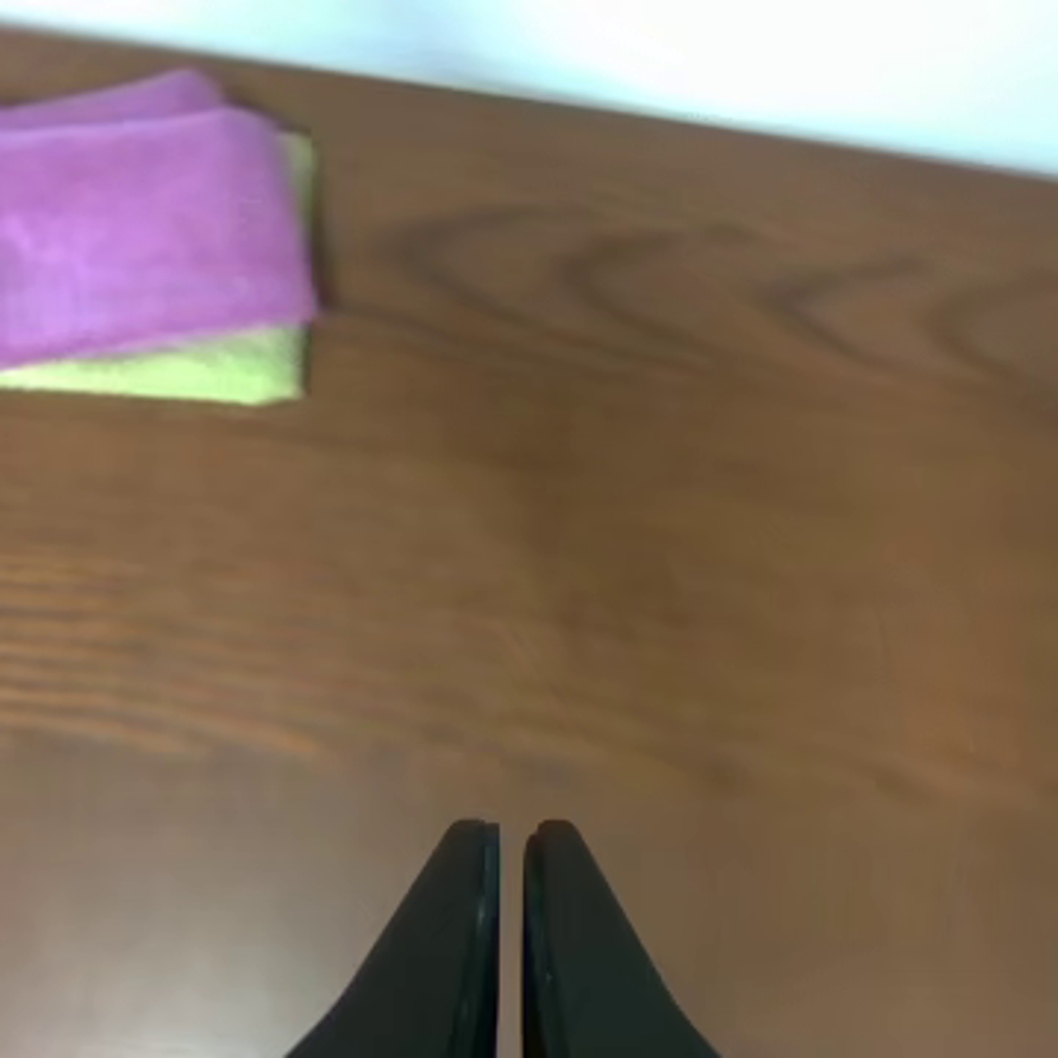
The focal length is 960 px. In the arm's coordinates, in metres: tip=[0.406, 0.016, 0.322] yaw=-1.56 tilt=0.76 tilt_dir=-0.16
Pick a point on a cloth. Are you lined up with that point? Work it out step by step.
Cloth: at (98, 207)
Spot straight below the gripper: (380, 823)
Offset right in the image ≈ -0.130 m
Offset up in the image ≈ 0.246 m
Image right, in the arm's axes = (cos(yaw), sin(yaw)) = (cos(-1.56), sin(-1.56)) = (0.011, -1.000)
Image up, in the arm's axes = (-sin(yaw), cos(yaw)) = (1.000, 0.011)
Move = offset right × image right + offset up × image up = -0.130 × (0.011, -1.000) + 0.246 × (1.000, 0.011) = (0.245, 0.133) m
Goal = tip + move = (0.406, 0.016) + (0.245, 0.133) = (0.651, 0.149) m
Distance to move = √(0.245² + 0.133²) = 0.279 m
Lined up (within 0.02 m)? 0.279 ≥ 0.02, so no
